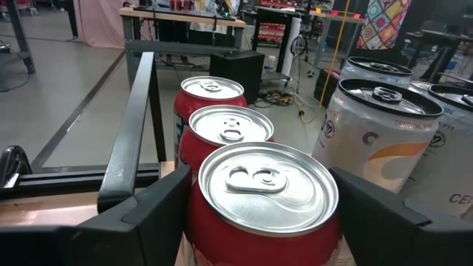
Q1. Gripper-frame vertical error to the red can located at <224, 125>?
A1. up: 1.0 centimeters

Q2. what is distance of the red can located at <224, 125> to the camera
(1) 15.0 centimeters
(2) 7.6 centimeters
A2. (1)

Q3. Can you see if the red can located at <224, 125> is left of the fingertips?
(1) Yes
(2) No
A3. (1)

